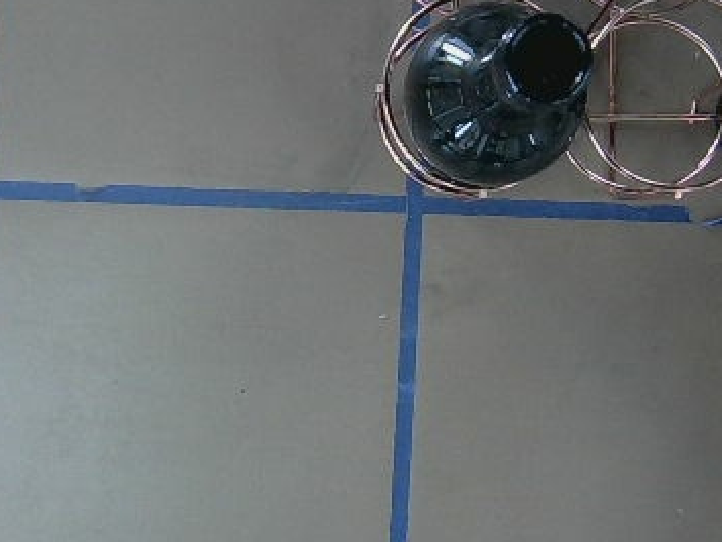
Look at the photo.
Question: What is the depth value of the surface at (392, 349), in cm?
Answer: Estimated at 53.4cm.

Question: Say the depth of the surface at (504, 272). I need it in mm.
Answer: It's about 531mm away.

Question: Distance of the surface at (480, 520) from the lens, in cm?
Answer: Around 54.0cm.

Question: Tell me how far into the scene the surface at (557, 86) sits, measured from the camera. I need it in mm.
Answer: It's about 272mm away.

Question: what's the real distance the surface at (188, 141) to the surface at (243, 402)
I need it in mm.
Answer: Estimated: 151mm.

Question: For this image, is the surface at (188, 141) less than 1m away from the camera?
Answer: yep

